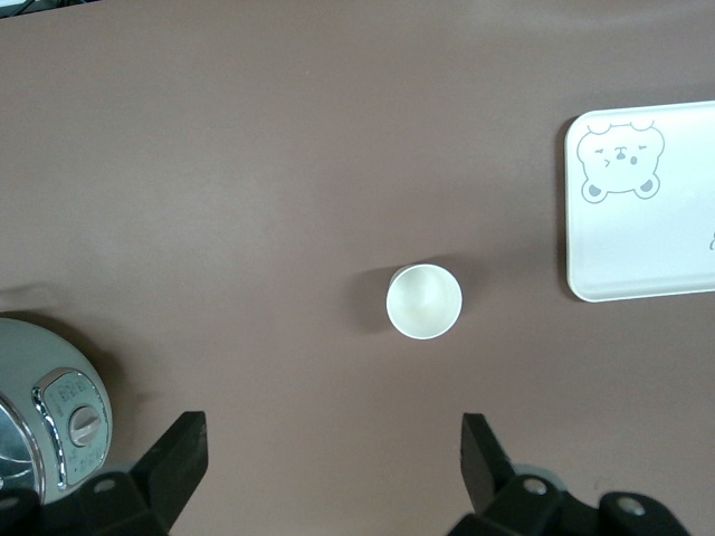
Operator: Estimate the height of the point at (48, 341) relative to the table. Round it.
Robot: 4 centimeters.
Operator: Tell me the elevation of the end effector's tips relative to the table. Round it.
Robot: 36 centimeters.
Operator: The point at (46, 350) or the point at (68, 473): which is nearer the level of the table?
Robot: The point at (46, 350).
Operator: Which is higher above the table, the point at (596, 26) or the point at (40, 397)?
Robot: The point at (40, 397).
